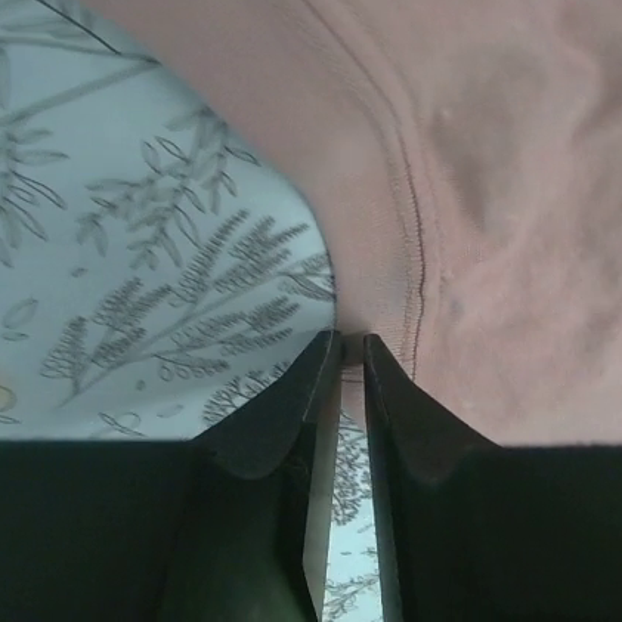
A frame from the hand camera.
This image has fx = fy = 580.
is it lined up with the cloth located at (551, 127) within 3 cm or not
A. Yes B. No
B.
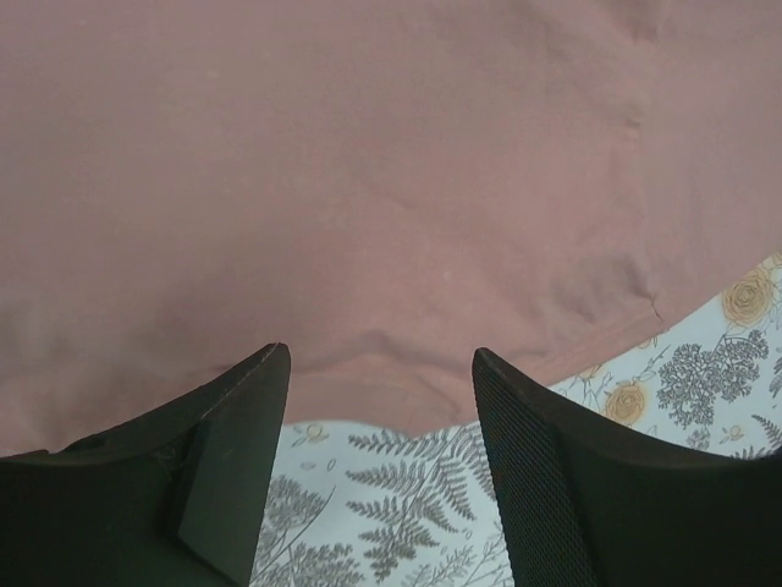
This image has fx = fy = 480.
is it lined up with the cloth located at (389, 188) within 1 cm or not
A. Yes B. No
B.
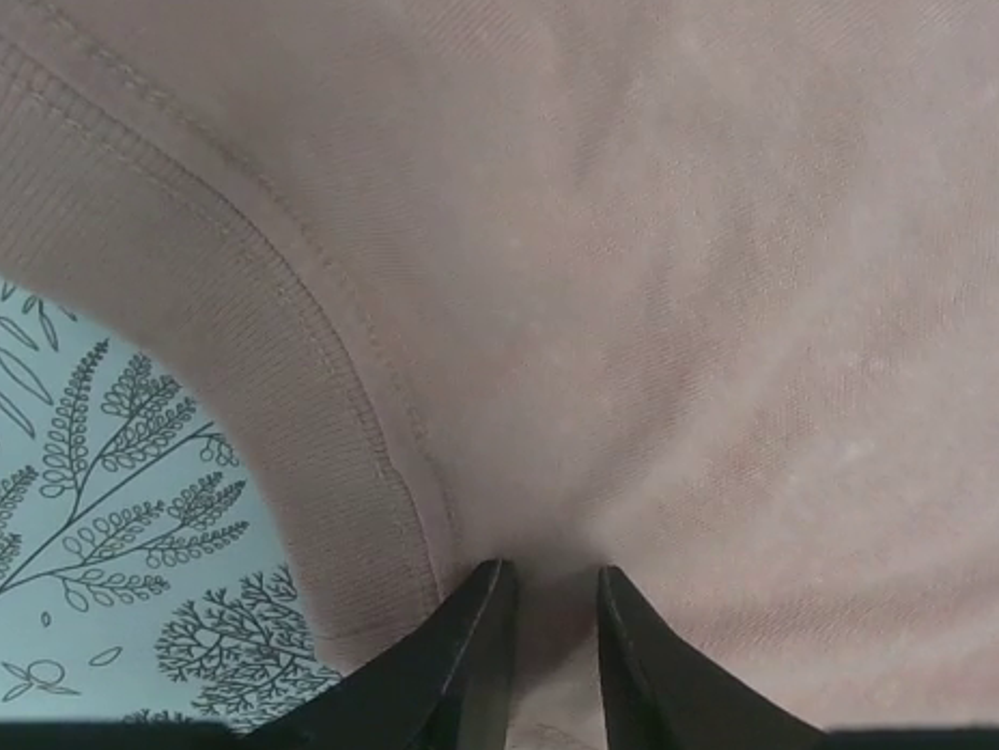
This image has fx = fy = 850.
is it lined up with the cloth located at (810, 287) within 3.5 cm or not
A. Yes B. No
B.
